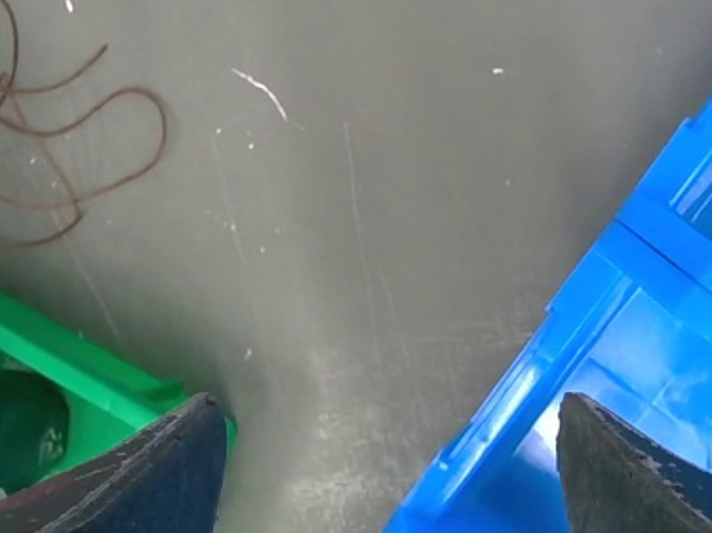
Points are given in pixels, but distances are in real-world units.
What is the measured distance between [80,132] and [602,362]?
310 mm

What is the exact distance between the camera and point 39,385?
44.0 centimetres

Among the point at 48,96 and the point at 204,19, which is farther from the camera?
the point at 48,96

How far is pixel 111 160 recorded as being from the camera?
0.426 metres

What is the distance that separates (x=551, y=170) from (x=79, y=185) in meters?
0.267

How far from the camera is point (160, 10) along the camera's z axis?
409mm

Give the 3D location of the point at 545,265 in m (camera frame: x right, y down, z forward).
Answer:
(0.084, 0.000, 0.326)

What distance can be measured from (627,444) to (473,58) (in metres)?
0.257

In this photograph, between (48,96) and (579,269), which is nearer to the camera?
(579,269)

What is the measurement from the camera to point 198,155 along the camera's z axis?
401 mm

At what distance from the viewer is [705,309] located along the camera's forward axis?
197 mm

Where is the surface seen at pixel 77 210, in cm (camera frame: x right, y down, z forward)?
(-15.8, -3.2, 43.8)

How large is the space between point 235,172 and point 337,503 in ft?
0.581

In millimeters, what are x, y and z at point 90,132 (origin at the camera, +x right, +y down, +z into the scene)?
(-148, -75, 432)

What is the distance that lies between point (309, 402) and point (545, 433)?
121 millimetres

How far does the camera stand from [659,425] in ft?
0.996

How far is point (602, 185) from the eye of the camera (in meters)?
0.315

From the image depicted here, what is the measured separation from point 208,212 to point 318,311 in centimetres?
8.2

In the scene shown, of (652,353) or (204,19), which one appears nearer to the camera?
(652,353)

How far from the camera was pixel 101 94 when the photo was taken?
428mm

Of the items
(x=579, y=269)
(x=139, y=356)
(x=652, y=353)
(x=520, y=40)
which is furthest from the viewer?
(x=139, y=356)

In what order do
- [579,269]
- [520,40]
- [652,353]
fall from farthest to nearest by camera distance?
[520,40]
[652,353]
[579,269]

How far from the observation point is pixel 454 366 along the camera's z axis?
345 mm
